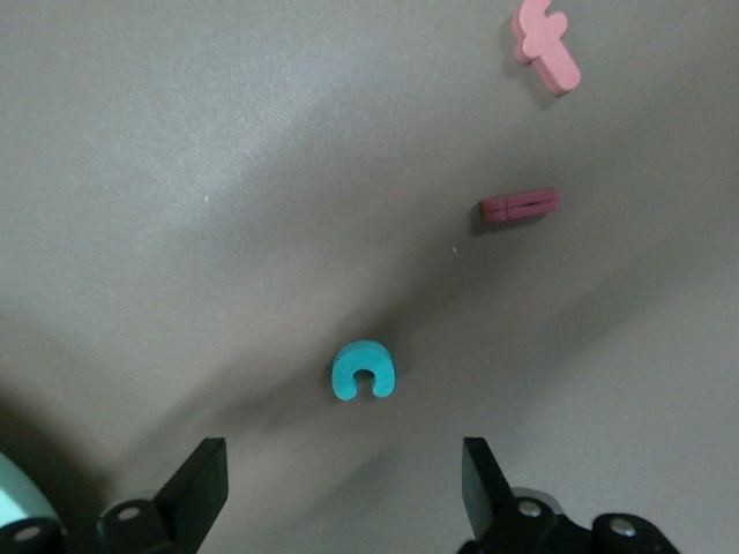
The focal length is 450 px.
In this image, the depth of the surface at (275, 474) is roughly 0.186 metres.
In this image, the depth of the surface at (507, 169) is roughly 0.164 metres.
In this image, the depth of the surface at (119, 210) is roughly 0.155 metres.
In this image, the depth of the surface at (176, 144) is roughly 0.152 metres.
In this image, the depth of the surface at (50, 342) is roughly 0.164 metres.
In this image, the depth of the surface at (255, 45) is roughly 0.147 metres.
